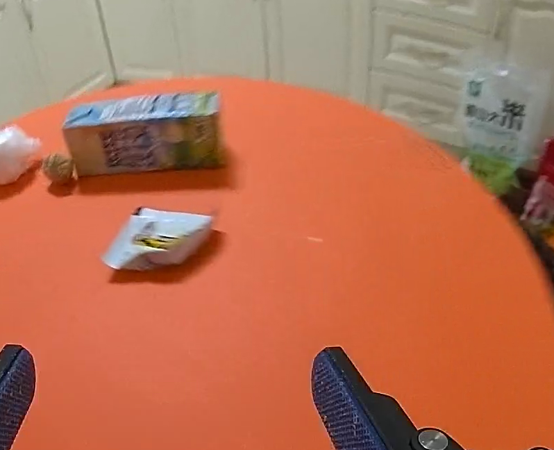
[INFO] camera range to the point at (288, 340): 209 millimetres
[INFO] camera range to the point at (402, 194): 297 millimetres
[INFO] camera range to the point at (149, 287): 230 millimetres
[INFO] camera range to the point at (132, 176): 309 millimetres
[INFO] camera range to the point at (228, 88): 419 millimetres
